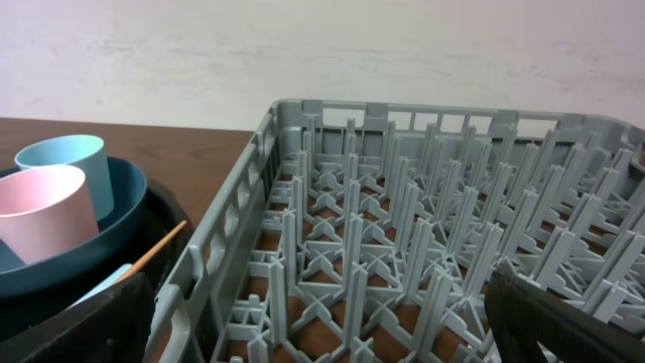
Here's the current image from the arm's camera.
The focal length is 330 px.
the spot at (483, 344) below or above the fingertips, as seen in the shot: below
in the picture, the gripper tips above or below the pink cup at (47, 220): below
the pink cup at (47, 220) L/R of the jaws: left
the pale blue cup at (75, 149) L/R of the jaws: left
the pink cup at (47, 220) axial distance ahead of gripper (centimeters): 14.5
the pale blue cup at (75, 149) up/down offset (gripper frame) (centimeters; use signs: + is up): -4.7
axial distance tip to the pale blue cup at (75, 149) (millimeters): 267
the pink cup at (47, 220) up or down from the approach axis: down
